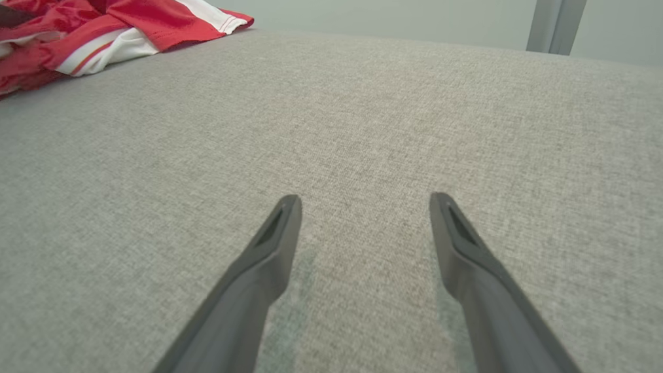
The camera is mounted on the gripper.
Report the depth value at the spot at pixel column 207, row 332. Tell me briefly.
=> Somewhere near 64 mm.
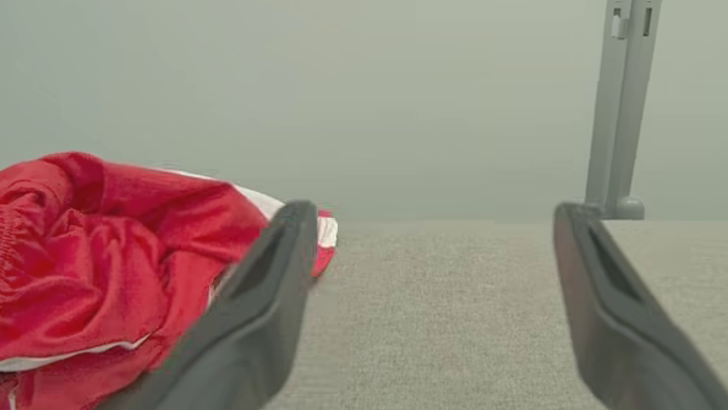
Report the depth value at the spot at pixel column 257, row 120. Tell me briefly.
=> Somewhere near 793 mm.
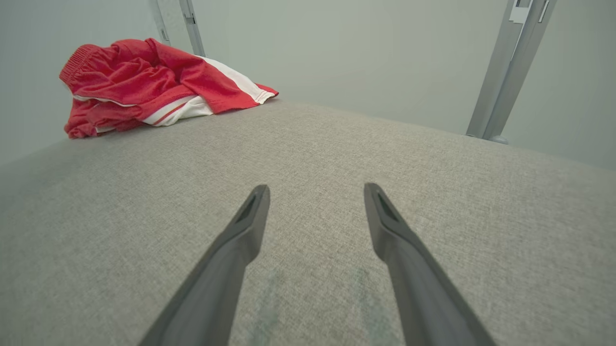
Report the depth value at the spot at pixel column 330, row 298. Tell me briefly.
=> Somewhere near 124 mm.
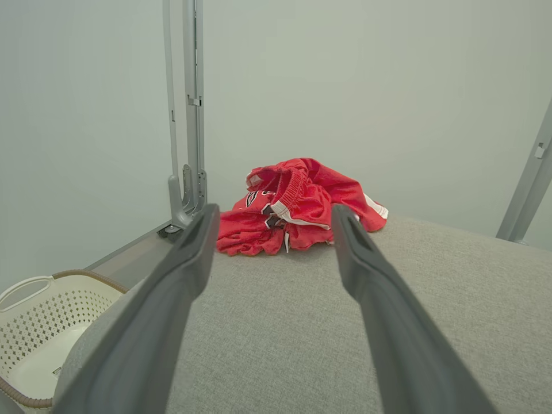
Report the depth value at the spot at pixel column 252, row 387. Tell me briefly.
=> Somewhere near 244 mm.
